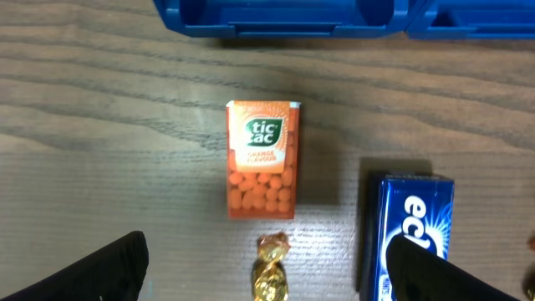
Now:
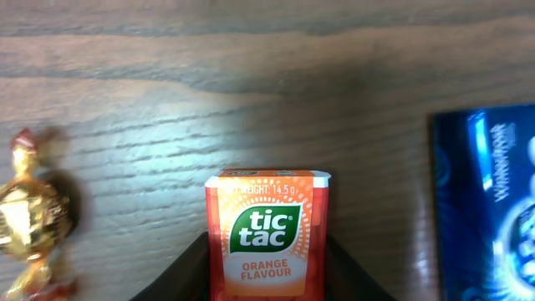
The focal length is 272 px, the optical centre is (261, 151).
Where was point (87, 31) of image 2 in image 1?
out of view
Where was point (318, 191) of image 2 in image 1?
moved
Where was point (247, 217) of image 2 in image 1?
moved
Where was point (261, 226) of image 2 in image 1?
moved
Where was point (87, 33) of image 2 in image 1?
out of view
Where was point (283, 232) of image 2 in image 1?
moved
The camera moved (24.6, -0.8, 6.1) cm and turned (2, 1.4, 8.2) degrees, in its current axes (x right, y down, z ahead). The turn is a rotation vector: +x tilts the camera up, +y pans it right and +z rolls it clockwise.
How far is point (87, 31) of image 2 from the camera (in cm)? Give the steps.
Match in image 1: out of view, so can't triangulate
Depth by eye ≈ 9.7 cm
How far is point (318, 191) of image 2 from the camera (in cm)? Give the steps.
Match in image 1: it moved, so can't triangulate
Depth by eye ≈ 8.2 cm
